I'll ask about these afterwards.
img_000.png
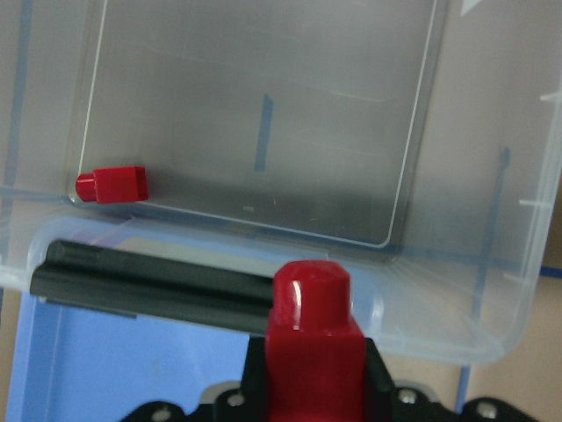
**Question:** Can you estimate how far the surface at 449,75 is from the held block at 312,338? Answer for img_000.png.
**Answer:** 0.348 m

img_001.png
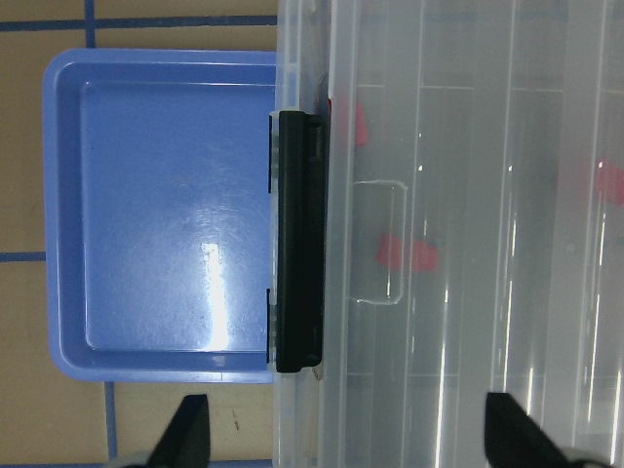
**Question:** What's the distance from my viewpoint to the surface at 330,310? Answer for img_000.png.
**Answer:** 0.142 m

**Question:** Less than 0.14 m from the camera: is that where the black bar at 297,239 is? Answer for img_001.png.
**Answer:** no

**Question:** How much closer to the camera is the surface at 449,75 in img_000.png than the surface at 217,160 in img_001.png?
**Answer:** 0.079 m

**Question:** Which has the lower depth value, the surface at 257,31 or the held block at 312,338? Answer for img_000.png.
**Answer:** the held block at 312,338

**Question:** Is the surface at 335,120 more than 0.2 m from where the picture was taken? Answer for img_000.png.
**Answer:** yes

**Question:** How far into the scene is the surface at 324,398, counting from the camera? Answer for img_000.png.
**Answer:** 0.133 m

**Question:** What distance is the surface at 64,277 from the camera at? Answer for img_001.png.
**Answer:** 0.461 m

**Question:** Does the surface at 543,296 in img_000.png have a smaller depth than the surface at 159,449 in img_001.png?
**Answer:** no

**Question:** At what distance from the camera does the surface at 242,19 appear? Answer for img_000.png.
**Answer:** 0.386 m

